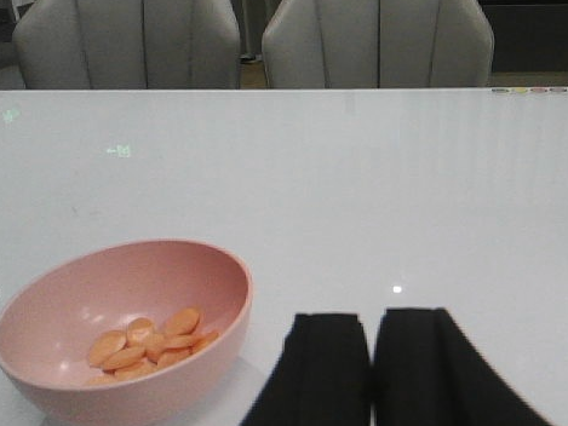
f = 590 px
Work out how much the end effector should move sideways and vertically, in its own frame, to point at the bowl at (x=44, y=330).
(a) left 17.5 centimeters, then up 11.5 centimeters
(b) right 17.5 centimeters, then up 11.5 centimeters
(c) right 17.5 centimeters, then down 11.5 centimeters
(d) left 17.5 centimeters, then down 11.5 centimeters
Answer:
d
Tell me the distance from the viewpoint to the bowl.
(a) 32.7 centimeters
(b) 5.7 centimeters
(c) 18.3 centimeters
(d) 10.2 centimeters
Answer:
a
